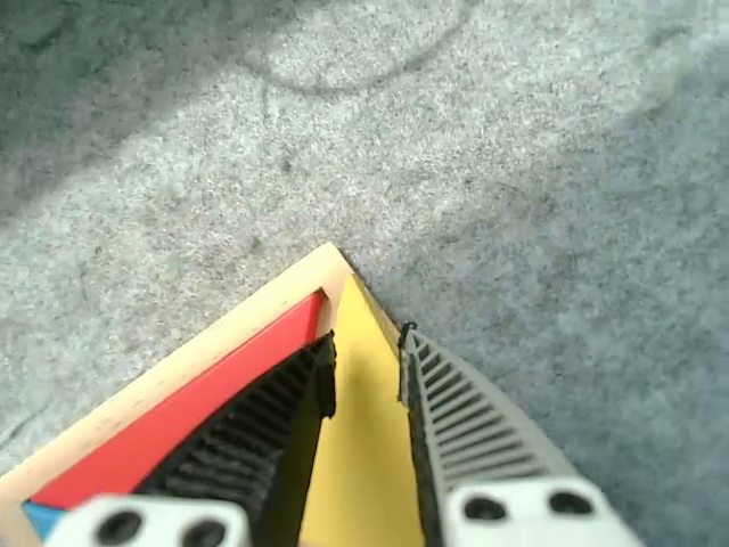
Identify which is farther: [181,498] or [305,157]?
[305,157]

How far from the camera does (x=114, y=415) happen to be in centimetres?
14.0

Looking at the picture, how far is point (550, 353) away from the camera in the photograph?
14.2cm

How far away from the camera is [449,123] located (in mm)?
152

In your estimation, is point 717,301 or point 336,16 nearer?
point 717,301

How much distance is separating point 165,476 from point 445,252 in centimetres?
9.4

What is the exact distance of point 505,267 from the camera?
0.146 meters

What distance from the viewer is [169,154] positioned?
0.159 meters

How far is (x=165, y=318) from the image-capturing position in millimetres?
153

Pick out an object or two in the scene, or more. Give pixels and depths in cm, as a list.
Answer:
- tray (229, 333): 14.1 cm

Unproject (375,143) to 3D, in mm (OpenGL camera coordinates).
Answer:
(3, 39, -154)

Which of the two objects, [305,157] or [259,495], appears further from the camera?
[305,157]

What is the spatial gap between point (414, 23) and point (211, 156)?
74 millimetres

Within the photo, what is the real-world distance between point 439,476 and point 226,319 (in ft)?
0.264

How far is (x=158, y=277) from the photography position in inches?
6.08

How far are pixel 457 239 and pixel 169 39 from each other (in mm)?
111

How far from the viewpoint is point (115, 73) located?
16.4 centimetres

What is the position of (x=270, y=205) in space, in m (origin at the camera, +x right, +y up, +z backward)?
(-0.028, 0.020, -0.154)
